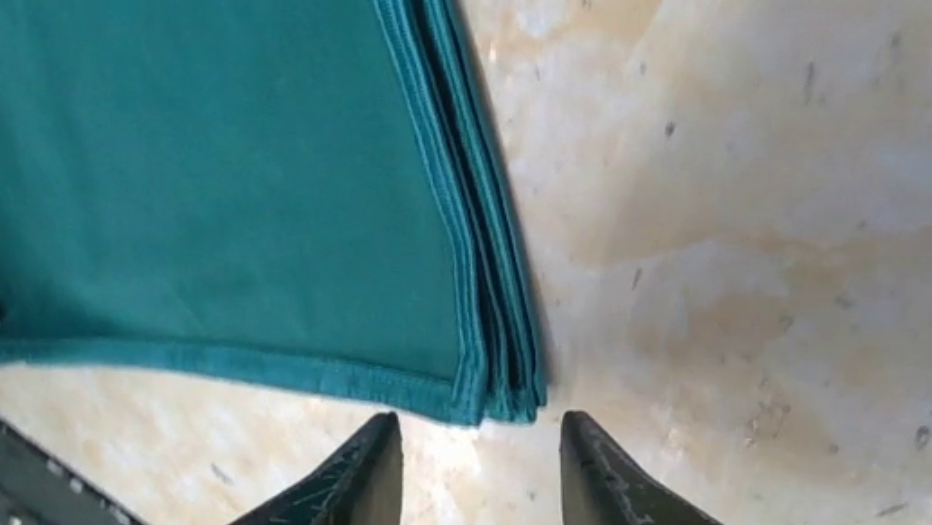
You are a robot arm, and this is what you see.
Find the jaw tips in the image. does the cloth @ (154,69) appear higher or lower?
higher
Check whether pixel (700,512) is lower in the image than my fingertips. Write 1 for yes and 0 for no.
1
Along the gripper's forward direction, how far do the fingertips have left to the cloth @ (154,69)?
about 0.09 meters
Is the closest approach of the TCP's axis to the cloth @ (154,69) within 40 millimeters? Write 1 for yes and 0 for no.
0
